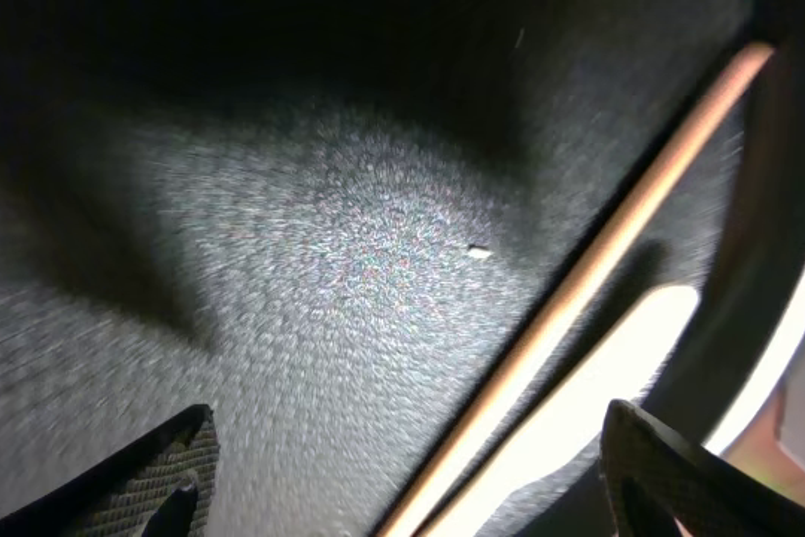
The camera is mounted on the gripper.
approach-axis distance from the gripper tips to the chopstick at (550, 325)	3 cm.
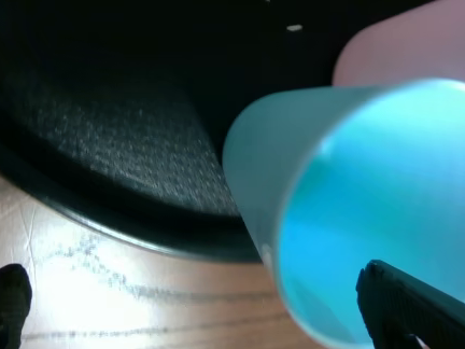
approach-axis distance from the gripper tips to the round black tray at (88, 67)	7 cm.
